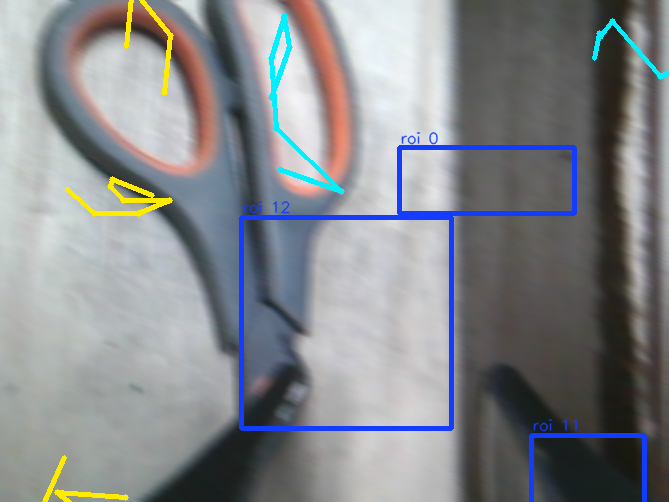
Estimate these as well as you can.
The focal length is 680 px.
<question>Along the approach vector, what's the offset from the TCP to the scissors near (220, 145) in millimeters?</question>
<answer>78 millimeters ahead.</answer>
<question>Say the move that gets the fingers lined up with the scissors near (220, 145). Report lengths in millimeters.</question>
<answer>Move 50 millimeters to the left and 28 millimeters up to align with the scissors near (220, 145).</answer>
